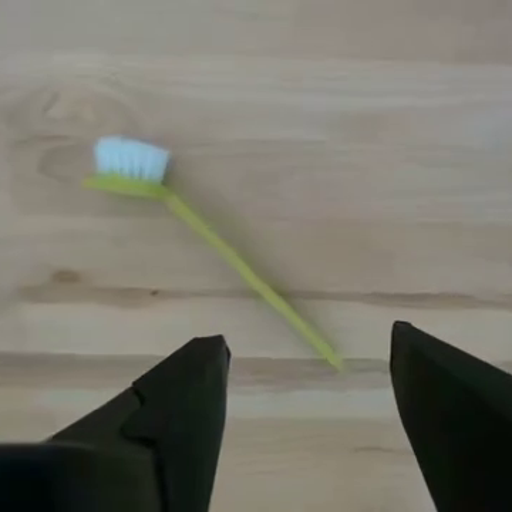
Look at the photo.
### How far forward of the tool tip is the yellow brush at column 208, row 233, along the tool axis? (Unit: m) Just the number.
0.185

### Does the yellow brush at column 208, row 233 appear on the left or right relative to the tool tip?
left

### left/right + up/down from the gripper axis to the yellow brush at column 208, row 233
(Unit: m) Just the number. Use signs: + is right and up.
[-0.044, -0.029]

